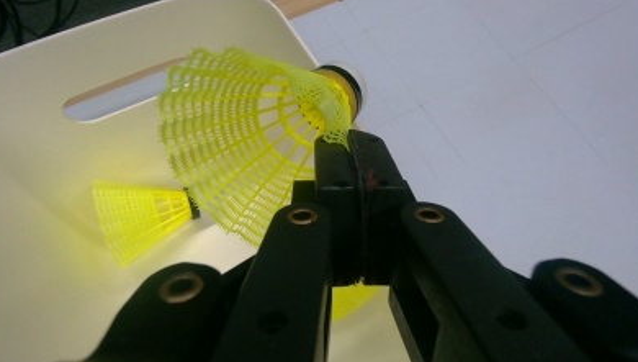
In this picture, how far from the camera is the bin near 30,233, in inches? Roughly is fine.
9 in
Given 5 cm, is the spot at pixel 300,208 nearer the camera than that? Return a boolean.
False
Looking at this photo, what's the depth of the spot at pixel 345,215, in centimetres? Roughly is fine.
9 cm
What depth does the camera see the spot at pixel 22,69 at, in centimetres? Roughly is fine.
18 cm
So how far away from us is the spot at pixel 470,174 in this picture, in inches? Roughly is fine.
13 in
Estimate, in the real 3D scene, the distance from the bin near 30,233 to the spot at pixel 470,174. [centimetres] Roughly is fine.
33 cm
